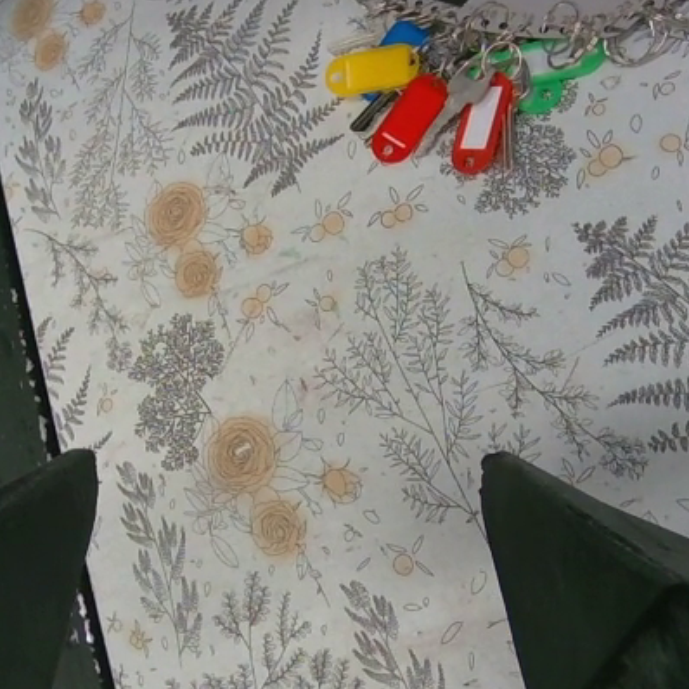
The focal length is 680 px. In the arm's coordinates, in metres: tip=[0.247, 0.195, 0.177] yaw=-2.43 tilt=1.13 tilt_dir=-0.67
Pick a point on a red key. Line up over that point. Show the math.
Red key: at (419, 104)
Spot straight below the gripper: (438, 503)
Error right in the picture: about 0.004 m
Error up in the picture: about 0.196 m
Picture right, in the arm's axes = (cos(yaw), sin(yaw)) = (cos(-2.43), sin(-2.43)) = (-0.757, -0.653)
Picture up, in the arm's axes = (-sin(yaw), cos(yaw)) = (0.653, -0.757)
Move = error right * picture right + error up * picture up = 0.004 * (-0.757, -0.653) + 0.196 * (0.653, -0.757) = (0.125, -0.151) m
Target = tip + move = (0.247, 0.195) + (0.125, -0.151) = (0.372, 0.044) m
Length of the move = sqrt(0.125^2 + (-0.151)^2) = 0.196 m
Lined up to begin with (within 0.02 m)? 0.196 >= 0.02, so no
